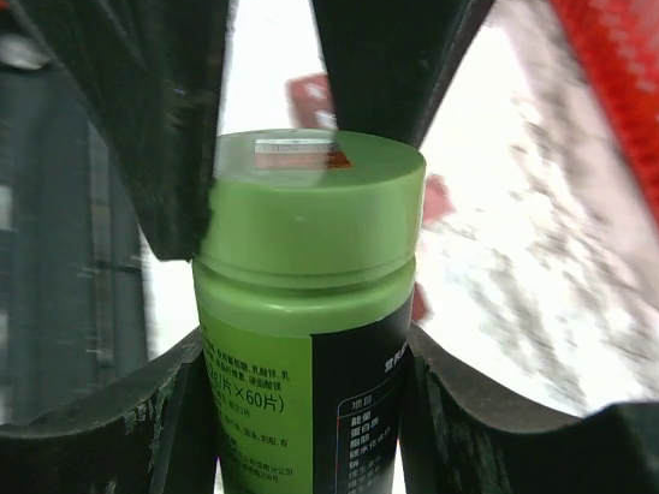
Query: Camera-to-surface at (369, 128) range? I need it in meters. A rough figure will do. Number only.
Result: 0.12
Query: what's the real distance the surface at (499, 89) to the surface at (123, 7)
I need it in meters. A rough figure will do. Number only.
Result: 0.37
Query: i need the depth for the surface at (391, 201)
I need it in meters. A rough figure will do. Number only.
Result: 0.08
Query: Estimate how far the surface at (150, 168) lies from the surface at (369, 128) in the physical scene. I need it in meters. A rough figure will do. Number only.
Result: 0.06
